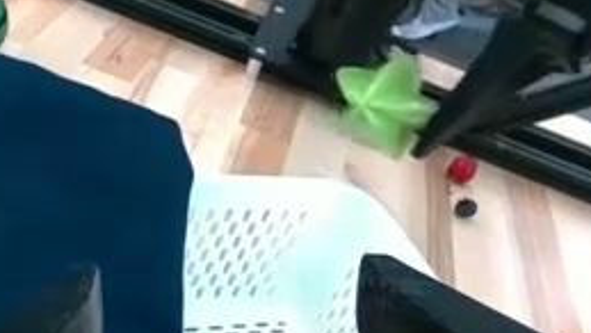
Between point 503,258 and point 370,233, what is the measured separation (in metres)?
0.212

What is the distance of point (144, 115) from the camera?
0.342 meters

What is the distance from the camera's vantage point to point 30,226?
27.8 centimetres

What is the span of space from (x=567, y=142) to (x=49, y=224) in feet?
1.904

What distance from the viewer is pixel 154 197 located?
0.318 m

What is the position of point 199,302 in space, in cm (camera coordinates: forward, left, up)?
(39.5, 5.2, -7.3)

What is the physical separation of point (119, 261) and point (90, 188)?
0.118ft

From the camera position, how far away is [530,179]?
0.704m

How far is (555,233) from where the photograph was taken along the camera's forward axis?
0.638 metres

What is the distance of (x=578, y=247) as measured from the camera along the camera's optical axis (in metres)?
0.635

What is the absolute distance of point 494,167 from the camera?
69.4 cm

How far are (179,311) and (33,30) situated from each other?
0.368m

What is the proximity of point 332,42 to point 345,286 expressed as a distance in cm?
30.1

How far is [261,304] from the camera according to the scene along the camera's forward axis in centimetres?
41.3

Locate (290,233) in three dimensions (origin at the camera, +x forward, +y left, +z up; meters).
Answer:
(0.399, 0.004, -0.036)

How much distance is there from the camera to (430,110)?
35.1 cm

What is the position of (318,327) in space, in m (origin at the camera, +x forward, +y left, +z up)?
(0.418, -0.011, -0.089)

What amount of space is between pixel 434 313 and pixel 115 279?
0.707 feet
